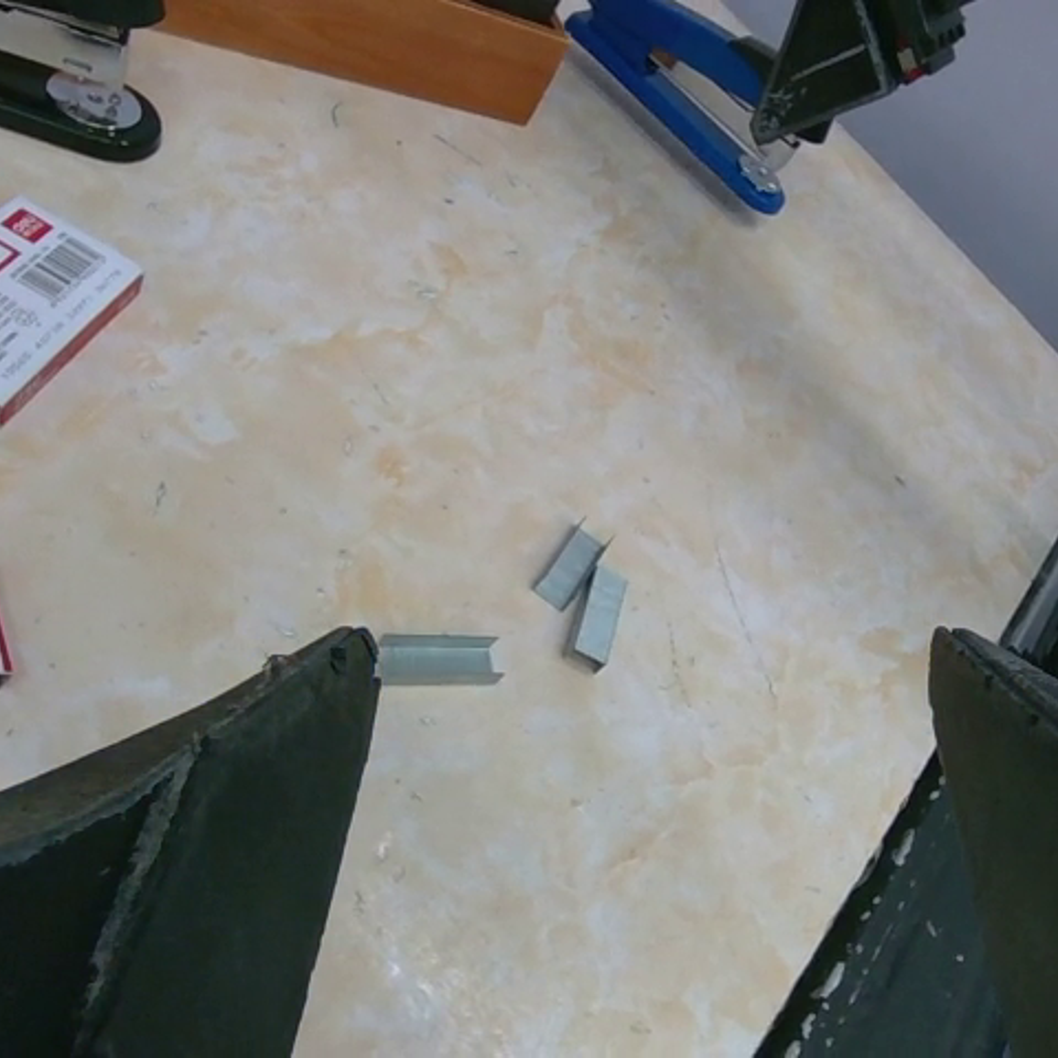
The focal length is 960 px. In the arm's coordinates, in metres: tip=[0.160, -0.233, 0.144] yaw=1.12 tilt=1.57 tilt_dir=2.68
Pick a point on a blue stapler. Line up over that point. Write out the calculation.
Blue stapler: at (748, 98)
Going straight down, the gripper lands at: (390, 905)
Gap right in the picture ≈ 0.098 m
Gap up in the picture ≈ 0.408 m
Picture right, in the arm's axes = (cos(yaw), sin(yaw)) = (cos(1.12), sin(1.12)) = (0.436, 0.900)
Picture up, in the arm's axes = (-sin(yaw), cos(yaw)) = (-0.900, 0.436)
Move = gap right × picture right + gap up × picture up = 0.098 × (0.436, 0.900) + 0.408 × (-0.900, 0.436) = (-0.324, 0.266) m
Goal = tip + move = (0.160, -0.233) + (-0.324, 0.266) = (-0.164, 0.033) m
Distance to move = √((-0.324)² + 0.266²) = 0.419 m
Lined up before moving (within 0.02 m)? 0.419 ≥ 0.02, so no
